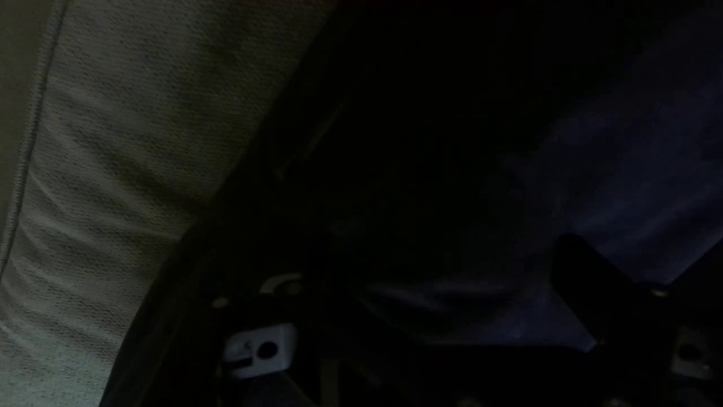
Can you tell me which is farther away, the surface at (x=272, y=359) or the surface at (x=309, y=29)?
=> The surface at (x=309, y=29)
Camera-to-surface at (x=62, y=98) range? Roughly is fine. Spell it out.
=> Twenty-four centimetres
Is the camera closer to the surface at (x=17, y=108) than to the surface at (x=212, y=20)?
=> No
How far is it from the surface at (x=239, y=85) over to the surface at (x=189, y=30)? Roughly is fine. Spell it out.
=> Four centimetres
